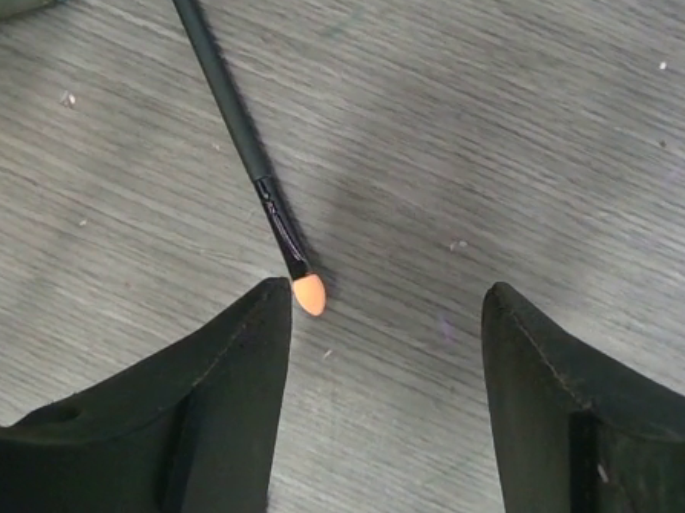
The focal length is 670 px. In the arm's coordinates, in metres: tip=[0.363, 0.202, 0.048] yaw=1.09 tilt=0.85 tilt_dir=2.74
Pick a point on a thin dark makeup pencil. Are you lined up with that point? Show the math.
Thin dark makeup pencil: at (310, 291)
Spot straight below the gripper: (394, 276)
Gap right in the picture ≈ -0.023 m
Gap up in the picture ≈ -0.004 m
Picture right, in the arm's axes = (cos(yaw), sin(yaw)) = (cos(1.09), sin(1.09)) = (0.462, 0.887)
Picture up, in the arm's axes = (-sin(yaw), cos(yaw)) = (-0.887, 0.462)
Move = gap right * picture right + gap up * picture up = -0.023 * (0.462, 0.887) + (-0.004) * (-0.887, 0.462) = (-0.007, -0.022) m
Target = tip + move = (0.363, 0.202) + (-0.007, -0.022) = (0.356, 0.180) m
Distance to move = sqrt((-0.007)^2 + (-0.022)^2) = 0.023 m
Lined up (within 0.02 m)? 0.023 >= 0.02, so no
